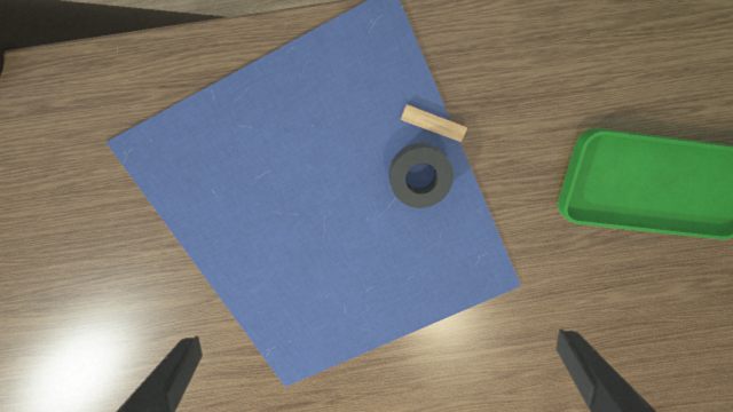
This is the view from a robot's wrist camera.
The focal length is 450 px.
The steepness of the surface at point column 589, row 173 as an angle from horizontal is 0°.
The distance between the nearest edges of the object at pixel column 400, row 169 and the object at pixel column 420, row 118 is 1.3 centimeters.
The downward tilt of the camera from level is 68°.
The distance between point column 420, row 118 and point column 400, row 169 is 5.3 centimeters.
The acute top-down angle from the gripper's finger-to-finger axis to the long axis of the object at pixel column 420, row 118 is 22°.
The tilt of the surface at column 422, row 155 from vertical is 89°.
